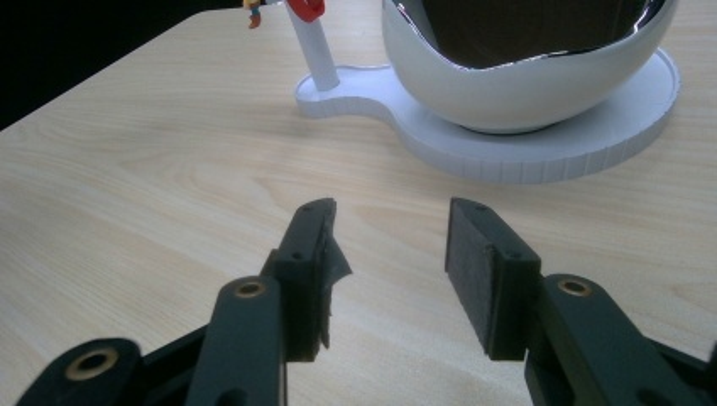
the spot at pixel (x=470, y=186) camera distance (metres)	0.20
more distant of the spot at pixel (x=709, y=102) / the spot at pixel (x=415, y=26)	spot at pixel (x=709, y=102)
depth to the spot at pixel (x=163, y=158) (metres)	0.32
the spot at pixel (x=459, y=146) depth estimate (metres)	0.21
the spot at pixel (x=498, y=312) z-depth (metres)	0.07
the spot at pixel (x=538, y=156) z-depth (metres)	0.19
